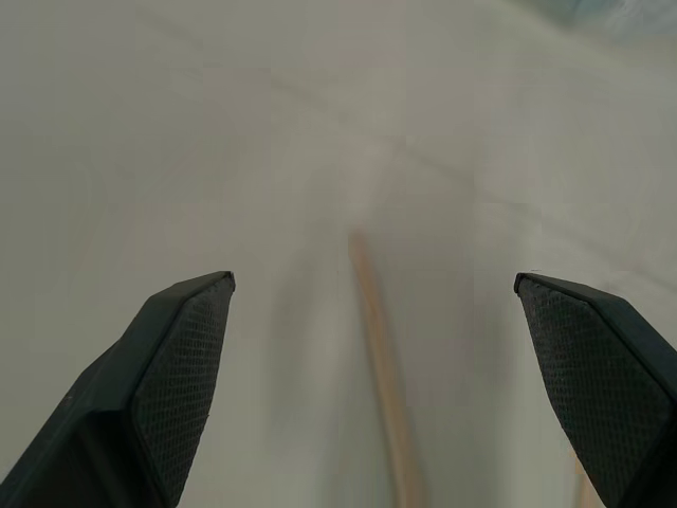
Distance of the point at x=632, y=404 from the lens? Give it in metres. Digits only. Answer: 0.063
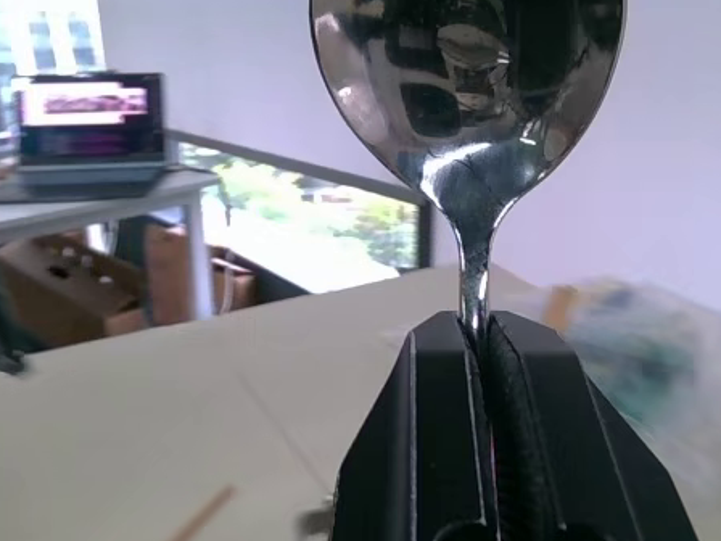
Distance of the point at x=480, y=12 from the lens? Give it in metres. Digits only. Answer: 0.101
